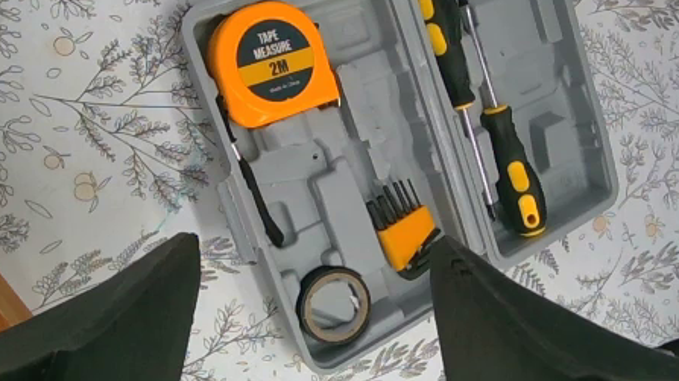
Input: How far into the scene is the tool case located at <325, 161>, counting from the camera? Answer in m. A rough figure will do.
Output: 0.32 m
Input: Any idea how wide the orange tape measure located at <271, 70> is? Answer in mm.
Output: 58 mm
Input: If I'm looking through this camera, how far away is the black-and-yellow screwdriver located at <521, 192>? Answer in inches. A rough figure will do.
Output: 14 in
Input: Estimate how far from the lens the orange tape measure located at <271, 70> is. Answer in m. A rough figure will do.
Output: 0.29 m
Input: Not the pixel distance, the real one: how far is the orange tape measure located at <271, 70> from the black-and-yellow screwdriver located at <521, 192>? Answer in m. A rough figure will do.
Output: 0.17 m
